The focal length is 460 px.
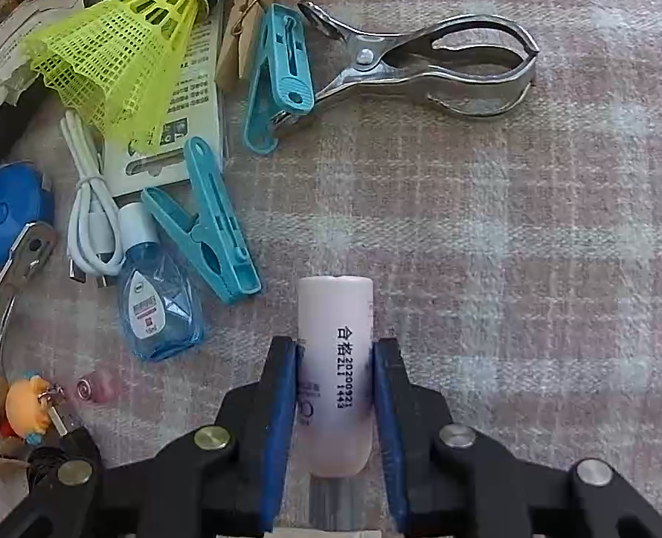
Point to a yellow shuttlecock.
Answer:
(117, 48)

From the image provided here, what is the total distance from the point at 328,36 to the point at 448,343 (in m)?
0.11

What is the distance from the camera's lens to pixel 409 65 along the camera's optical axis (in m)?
0.12

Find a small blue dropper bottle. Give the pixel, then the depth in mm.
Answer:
(155, 298), 138 mm

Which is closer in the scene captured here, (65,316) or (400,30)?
(400,30)

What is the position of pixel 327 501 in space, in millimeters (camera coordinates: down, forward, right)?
(75, 135, -1)

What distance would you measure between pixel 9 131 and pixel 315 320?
0.19 m

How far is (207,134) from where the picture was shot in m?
0.15

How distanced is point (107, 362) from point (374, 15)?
0.541 ft

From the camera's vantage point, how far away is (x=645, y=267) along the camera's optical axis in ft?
0.38

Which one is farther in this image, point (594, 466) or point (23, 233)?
point (23, 233)

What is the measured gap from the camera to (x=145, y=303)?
13.9 centimetres

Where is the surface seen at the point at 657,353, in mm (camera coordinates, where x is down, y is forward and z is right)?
(28, 111, 98)

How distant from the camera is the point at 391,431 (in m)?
0.09

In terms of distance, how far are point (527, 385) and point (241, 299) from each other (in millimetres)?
94

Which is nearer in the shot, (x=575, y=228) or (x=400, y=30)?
(x=575, y=228)

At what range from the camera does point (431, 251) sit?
0.436ft

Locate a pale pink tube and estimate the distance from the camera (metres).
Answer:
(337,353), 0.115 metres

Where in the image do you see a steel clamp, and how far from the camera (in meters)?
(422, 67), 0.118 meters

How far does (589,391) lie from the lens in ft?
0.38

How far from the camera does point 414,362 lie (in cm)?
13.2
